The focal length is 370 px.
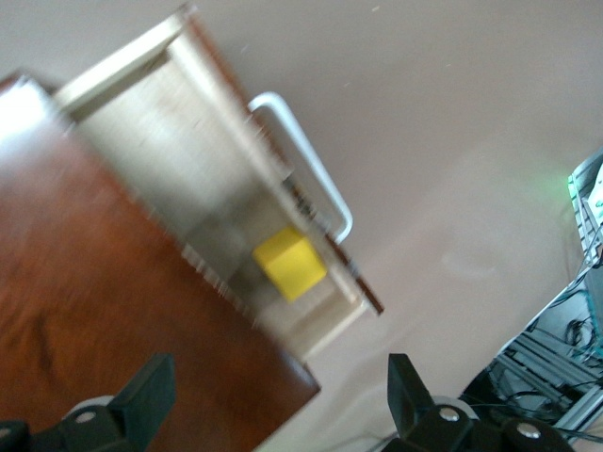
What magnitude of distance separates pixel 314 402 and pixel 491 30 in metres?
0.678

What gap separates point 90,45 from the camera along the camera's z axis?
0.380 metres

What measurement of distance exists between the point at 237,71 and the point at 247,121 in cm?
19.6

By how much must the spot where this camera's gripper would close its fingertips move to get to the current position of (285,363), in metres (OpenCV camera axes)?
(-0.007, 0.059, 0.169)

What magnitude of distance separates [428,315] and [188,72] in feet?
1.947

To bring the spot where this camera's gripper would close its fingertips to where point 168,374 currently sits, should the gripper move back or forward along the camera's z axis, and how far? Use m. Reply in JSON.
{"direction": "back", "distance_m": 0.018}

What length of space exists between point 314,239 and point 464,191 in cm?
39.8

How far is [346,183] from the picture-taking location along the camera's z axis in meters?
0.542

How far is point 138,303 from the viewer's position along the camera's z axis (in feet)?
0.874

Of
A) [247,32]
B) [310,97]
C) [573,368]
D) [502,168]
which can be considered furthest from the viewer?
[573,368]

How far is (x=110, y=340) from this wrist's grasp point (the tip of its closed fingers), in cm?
16.7

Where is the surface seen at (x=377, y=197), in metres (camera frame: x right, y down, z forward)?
(0.114, -0.051, 0.570)

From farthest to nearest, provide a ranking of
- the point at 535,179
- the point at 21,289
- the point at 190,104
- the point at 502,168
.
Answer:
the point at 535,179 → the point at 502,168 → the point at 190,104 → the point at 21,289

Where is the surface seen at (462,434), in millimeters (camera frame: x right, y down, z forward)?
(42, 55, 97)

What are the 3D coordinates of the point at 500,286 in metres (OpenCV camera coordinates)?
(0.406, 0.117, 0.750)

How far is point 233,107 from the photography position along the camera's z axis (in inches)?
10.98

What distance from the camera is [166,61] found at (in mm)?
287

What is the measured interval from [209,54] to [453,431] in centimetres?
26.7

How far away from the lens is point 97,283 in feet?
0.824

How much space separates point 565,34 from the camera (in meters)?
0.621

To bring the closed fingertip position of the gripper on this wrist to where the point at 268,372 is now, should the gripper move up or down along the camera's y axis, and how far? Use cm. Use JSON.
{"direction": "down", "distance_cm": 6.7}

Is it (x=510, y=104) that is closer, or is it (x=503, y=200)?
(x=510, y=104)

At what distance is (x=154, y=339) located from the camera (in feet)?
0.914

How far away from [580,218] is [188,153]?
844 mm

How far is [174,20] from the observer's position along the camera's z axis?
9.85 inches

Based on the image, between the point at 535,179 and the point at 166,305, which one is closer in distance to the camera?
the point at 166,305

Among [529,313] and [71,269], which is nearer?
[71,269]
